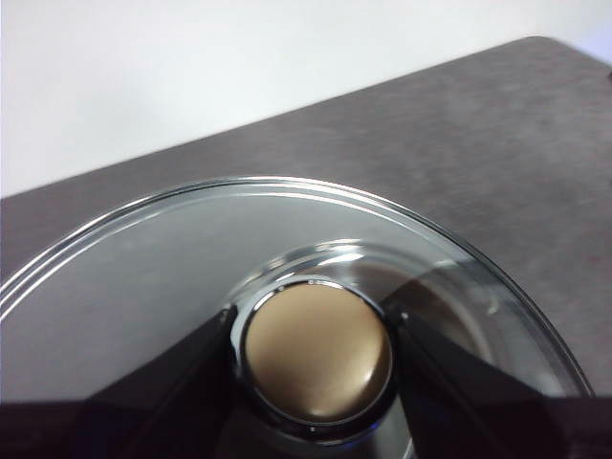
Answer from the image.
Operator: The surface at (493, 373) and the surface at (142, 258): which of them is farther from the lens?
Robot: the surface at (142, 258)
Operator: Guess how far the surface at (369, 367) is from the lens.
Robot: roughly 10.2 centimeters
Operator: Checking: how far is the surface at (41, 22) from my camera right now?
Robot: roughly 54.9 centimeters
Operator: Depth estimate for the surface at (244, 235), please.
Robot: roughly 18.6 centimeters
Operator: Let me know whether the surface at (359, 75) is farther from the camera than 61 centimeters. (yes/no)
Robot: yes
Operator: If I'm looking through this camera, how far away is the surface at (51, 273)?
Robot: roughly 16.2 centimeters
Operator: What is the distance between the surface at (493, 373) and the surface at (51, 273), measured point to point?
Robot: roughly 15.4 centimeters
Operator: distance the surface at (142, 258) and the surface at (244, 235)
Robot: roughly 4.2 centimeters
